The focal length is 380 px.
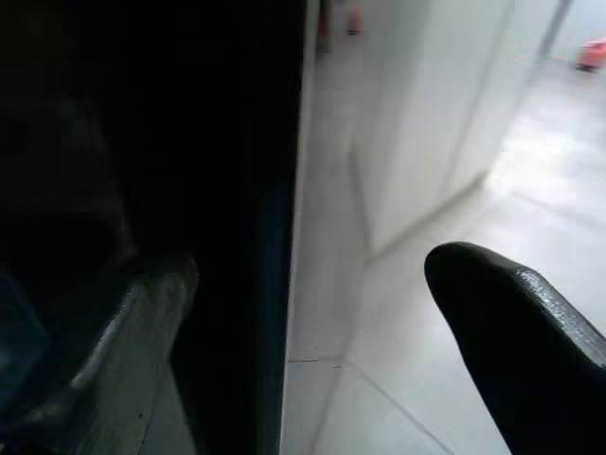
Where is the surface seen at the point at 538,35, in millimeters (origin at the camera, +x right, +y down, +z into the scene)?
(578, -454, 939)

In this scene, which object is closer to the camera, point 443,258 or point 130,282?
point 130,282

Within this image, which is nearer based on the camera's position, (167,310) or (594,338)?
(594,338)

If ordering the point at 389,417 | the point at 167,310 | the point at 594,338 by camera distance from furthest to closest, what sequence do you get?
the point at 389,417
the point at 167,310
the point at 594,338

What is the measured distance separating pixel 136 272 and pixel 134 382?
2.0 cm

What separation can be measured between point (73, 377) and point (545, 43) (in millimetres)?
1244

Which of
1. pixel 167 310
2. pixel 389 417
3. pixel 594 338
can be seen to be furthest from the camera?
pixel 389 417

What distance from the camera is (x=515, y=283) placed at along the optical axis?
0.072m

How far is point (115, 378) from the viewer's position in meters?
0.062

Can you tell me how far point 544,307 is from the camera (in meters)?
0.066

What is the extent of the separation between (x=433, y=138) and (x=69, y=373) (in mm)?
855

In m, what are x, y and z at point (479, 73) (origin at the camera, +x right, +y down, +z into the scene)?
(0.380, -0.316, 0.821)

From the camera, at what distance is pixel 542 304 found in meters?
0.067

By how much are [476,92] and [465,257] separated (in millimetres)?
885

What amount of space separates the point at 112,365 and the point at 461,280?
0.073 meters

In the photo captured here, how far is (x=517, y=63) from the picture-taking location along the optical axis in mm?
919

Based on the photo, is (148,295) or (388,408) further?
(388,408)

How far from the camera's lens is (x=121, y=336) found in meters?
0.064

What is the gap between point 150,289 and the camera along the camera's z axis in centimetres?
7.5

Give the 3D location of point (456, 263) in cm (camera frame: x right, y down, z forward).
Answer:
(3.6, 1.0, 9.0)

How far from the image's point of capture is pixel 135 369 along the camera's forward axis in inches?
2.68

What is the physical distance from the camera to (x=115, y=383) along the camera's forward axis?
62 millimetres
